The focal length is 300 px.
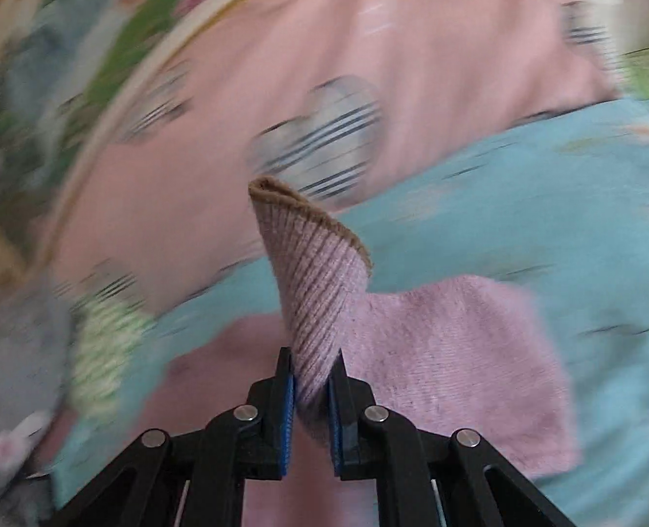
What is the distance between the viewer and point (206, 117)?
0.388 m

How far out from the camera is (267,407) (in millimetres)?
78

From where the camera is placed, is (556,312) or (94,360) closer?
(556,312)

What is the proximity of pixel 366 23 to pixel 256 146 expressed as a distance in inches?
10.10

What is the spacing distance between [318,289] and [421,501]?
0.217ft

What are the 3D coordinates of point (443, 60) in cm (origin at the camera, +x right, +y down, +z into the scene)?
(17.8, -29.9, 34.4)

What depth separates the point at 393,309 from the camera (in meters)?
0.215

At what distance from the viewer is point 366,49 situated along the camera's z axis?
1.156ft

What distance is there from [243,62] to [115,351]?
687 mm

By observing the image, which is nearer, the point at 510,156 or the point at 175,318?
the point at 510,156

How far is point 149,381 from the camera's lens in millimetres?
504

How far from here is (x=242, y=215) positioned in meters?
0.475

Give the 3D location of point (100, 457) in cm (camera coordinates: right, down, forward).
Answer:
(-51.0, 44.1, 43.5)

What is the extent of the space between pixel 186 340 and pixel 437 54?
647mm

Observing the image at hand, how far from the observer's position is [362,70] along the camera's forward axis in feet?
1.201

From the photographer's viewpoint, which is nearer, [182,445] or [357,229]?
[182,445]

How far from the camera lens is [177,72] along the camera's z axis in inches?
14.93
